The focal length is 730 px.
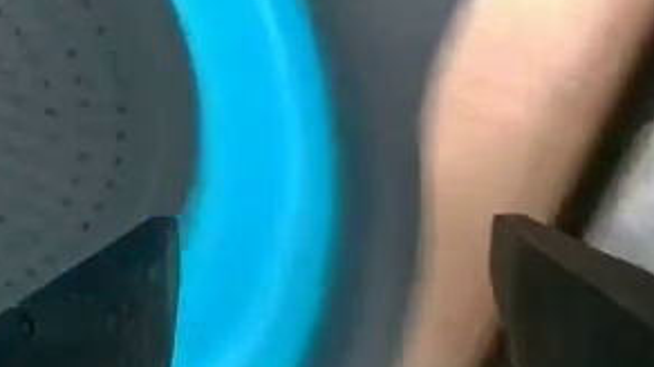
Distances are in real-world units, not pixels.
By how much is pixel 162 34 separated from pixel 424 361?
0.124 m

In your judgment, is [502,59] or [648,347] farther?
[502,59]

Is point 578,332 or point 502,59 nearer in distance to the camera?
point 578,332

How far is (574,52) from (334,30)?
0.215ft

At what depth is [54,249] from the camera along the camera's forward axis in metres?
0.186

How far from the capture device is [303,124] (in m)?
0.185

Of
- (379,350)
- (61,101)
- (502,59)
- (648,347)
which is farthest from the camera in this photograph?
(379,350)

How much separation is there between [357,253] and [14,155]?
0.312 ft

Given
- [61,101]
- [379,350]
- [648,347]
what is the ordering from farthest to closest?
[379,350]
[61,101]
[648,347]

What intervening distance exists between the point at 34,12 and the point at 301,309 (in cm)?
10.7

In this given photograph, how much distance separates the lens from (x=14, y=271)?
0.186m

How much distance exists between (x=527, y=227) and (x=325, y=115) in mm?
92

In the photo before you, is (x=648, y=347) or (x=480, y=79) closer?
(x=648, y=347)

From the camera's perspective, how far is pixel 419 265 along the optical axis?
0.211 meters

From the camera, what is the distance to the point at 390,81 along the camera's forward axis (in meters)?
0.189

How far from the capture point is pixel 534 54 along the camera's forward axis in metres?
0.194

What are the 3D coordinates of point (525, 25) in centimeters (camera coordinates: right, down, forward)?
(5.1, -4.1, 19.0)

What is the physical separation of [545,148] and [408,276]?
0.170 ft

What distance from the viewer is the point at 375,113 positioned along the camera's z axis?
19.1cm

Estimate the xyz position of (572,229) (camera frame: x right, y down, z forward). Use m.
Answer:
(0.066, 0.012, 0.206)

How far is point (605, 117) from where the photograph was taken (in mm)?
203

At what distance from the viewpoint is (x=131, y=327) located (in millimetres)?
79

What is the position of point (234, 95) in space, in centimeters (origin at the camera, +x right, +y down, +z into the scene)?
(-2.4, -2.2, 17.9)
